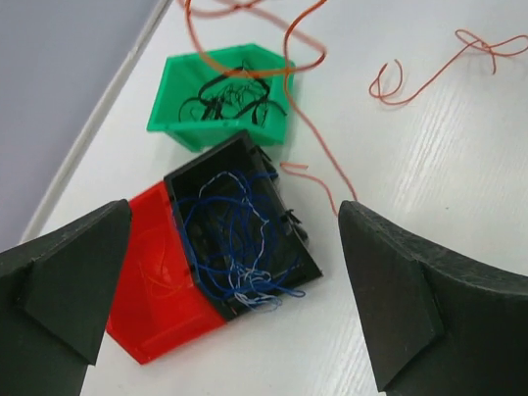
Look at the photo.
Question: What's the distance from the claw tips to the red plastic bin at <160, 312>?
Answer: 390 millimeters

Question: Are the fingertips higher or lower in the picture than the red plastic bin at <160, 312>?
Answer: higher

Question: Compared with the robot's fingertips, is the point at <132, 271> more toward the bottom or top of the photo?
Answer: bottom

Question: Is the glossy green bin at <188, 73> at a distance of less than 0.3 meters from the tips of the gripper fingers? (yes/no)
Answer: no

